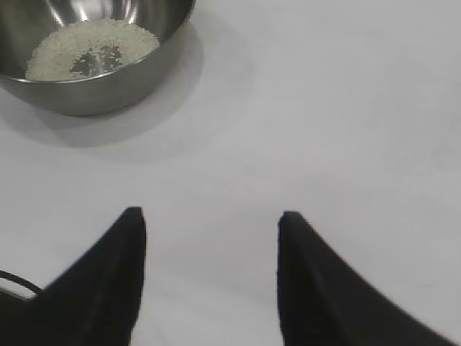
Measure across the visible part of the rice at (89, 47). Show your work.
Real size ≈ 9.5 cm
Edge pixels: (27, 60), (155, 35)
Size in the image = sqrt((155 - 27)^2 + (60 - 35)^2) = 130 px
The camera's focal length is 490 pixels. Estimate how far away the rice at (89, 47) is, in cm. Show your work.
Depth = focal length * real size / size in the image = 490 * 9.5 / 130 = 35.8 cm
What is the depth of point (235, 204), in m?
0.287
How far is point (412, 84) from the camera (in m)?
0.347
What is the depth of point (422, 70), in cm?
35.6
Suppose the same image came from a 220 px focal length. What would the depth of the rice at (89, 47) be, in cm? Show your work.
Depth = focal length * real size / size in the image = 220 * 9.5 / 130 = 16.1 cm
